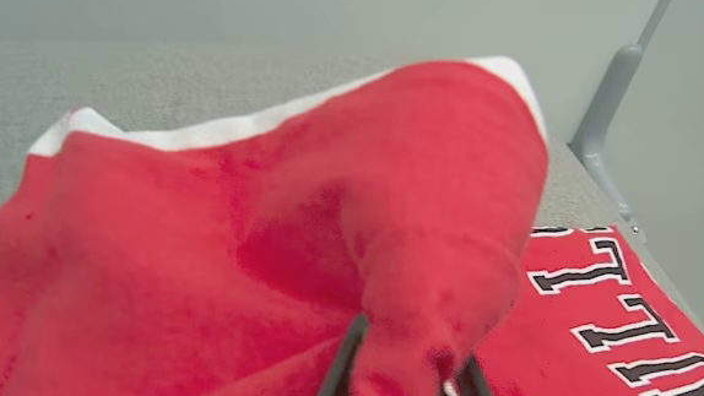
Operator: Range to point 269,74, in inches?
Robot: About 14.1in
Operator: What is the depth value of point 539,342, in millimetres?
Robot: About 222mm
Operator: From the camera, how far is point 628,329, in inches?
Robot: About 9.4in
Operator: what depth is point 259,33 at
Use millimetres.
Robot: About 691mm
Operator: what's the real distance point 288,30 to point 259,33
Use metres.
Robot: About 0.032m
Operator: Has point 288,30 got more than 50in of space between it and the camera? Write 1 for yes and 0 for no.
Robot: 0
